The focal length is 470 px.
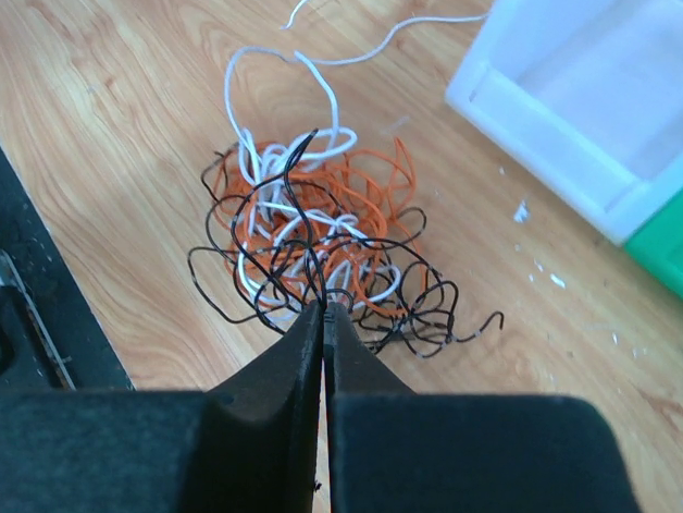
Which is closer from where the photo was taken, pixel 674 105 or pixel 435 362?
pixel 435 362

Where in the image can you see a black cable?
(295, 203)

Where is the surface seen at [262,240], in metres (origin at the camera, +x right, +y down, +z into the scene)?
(-0.045, -0.009, 0.269)

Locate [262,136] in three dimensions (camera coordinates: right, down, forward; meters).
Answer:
(-0.050, -0.077, 0.301)

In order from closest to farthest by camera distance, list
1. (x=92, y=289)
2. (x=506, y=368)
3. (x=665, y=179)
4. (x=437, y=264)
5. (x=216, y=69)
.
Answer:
1. (x=665, y=179)
2. (x=506, y=368)
3. (x=437, y=264)
4. (x=92, y=289)
5. (x=216, y=69)

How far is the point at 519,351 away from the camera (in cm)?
23.4

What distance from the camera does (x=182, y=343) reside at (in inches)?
10.23

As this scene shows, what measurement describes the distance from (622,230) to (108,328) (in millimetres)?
275

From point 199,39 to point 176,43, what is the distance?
1.7 cm

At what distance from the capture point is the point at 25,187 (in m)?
0.313

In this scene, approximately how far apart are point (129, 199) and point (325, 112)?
0.449 feet

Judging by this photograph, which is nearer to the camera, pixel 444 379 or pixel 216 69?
pixel 444 379

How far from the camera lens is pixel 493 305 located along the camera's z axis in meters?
0.243

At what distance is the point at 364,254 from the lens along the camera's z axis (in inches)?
9.75

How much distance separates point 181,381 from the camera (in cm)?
25.2

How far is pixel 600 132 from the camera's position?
26.7 cm

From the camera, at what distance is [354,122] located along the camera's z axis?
0.968ft

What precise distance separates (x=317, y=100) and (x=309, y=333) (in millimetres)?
227
